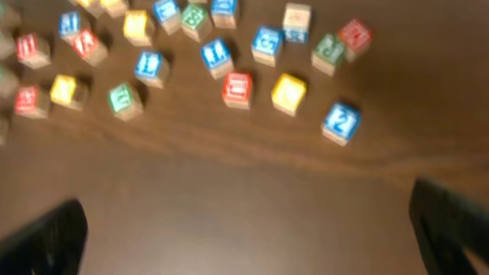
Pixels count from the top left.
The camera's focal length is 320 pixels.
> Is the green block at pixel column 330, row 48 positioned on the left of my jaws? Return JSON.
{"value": false}
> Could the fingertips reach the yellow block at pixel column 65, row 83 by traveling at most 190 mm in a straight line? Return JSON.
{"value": false}
